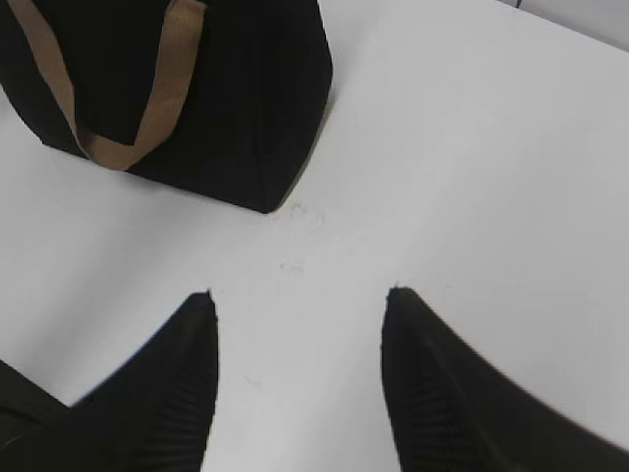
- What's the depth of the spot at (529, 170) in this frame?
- I'd say 0.497 m.
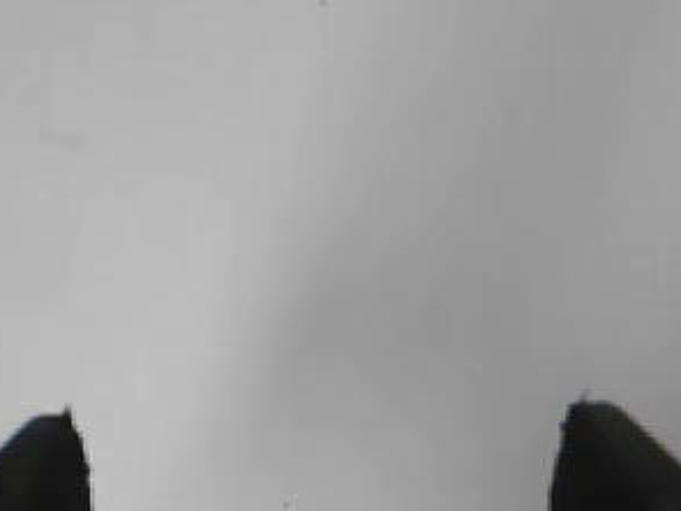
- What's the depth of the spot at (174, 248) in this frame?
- I'd say 0.319 m.
